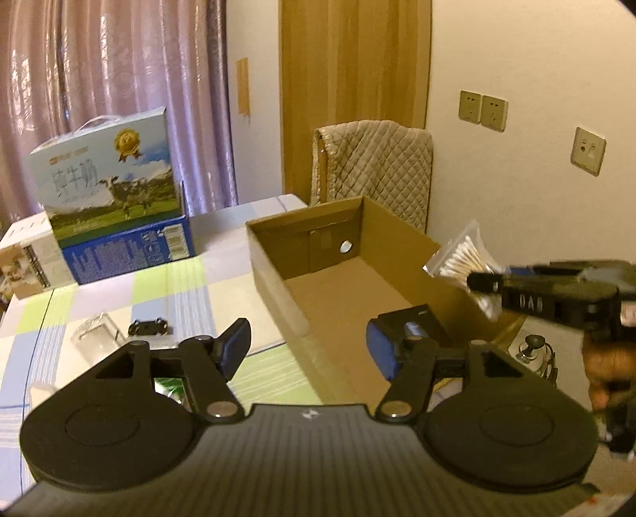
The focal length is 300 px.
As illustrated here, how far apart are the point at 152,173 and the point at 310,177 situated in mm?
454

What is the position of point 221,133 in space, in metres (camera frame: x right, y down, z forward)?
(-0.440, -0.591, 1.362)

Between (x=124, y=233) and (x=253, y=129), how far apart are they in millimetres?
659

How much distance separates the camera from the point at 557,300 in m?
0.124

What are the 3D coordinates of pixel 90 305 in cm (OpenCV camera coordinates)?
(-40.7, 9.9, 43.7)

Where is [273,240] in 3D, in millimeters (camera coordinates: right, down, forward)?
(-55, -18, 455)

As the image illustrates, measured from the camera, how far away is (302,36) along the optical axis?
588 mm

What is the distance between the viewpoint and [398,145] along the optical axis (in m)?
0.814

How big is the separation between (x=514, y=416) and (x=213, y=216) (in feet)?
2.385

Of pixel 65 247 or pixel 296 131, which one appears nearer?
pixel 65 247

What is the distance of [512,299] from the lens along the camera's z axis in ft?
0.533

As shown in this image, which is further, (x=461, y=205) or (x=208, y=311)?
(x=461, y=205)

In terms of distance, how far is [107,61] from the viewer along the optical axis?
93.3cm

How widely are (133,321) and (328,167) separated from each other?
1.898 ft

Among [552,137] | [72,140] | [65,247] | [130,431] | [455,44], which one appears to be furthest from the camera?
[455,44]

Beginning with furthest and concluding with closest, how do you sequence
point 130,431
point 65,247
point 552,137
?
1. point 552,137
2. point 65,247
3. point 130,431

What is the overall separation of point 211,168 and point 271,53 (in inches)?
34.97

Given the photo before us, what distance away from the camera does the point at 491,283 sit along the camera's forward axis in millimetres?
198

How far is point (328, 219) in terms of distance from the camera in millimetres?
482

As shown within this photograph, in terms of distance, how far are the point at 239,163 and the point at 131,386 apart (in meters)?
1.398

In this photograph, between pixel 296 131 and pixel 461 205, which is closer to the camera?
pixel 296 131

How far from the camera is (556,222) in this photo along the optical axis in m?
0.543

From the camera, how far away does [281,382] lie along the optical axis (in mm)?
349
